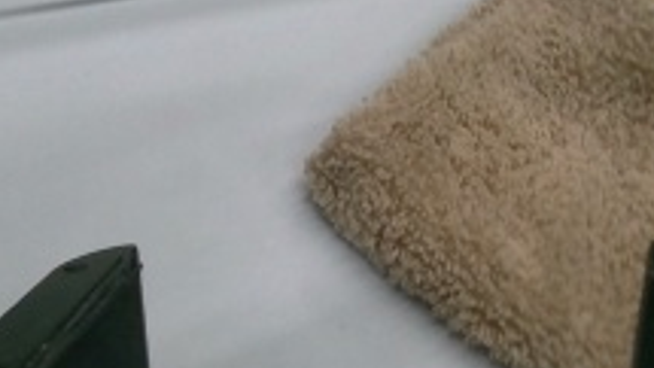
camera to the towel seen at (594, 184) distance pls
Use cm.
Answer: 18 centimetres
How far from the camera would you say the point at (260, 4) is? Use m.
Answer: 0.22 metres
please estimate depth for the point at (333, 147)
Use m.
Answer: 0.18 metres
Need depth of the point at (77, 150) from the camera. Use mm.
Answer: 166 millimetres
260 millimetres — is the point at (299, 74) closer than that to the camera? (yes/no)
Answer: Yes
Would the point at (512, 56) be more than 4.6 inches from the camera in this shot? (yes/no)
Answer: Yes
